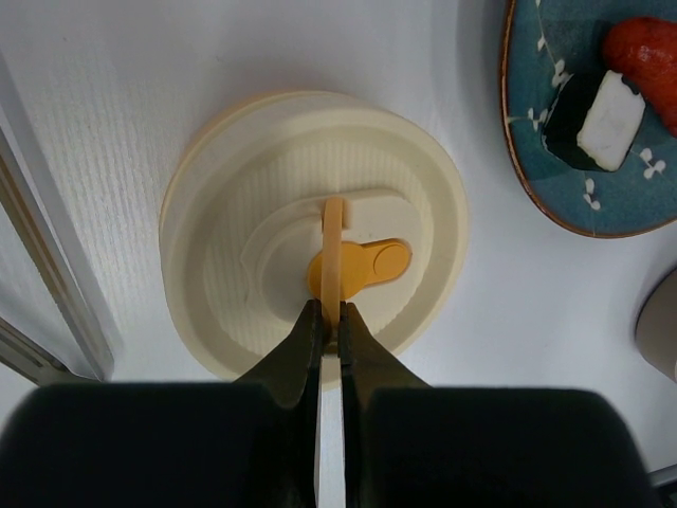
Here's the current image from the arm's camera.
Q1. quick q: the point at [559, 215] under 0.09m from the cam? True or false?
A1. False.

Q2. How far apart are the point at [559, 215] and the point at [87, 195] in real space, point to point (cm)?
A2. 23.1

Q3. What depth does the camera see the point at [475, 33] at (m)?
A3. 0.195

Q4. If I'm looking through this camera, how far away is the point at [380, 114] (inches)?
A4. 5.2

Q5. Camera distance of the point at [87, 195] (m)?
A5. 0.175

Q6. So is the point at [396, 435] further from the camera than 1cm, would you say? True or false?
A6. True.

